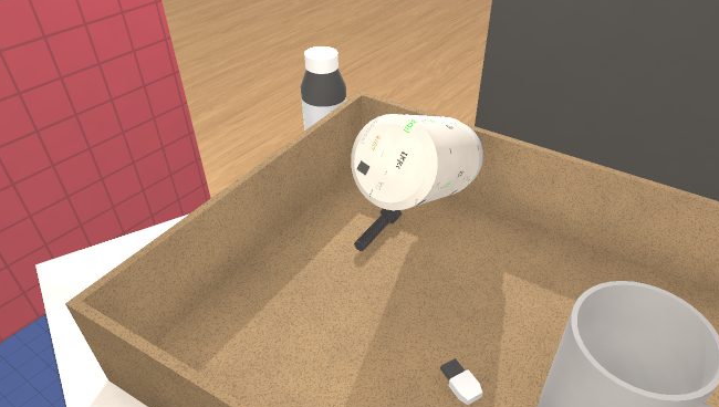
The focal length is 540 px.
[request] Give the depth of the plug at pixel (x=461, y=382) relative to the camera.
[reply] 0.34 m.
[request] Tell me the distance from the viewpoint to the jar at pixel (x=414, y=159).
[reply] 0.35 m.
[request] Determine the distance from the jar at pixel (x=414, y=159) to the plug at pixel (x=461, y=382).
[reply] 0.15 m.
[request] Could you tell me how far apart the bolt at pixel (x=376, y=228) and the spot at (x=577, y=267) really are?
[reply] 0.17 m.
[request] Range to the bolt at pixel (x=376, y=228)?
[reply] 0.45 m.
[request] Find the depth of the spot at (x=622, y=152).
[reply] 0.81 m.
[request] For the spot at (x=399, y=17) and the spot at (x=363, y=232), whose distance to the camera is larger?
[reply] The spot at (x=399, y=17).
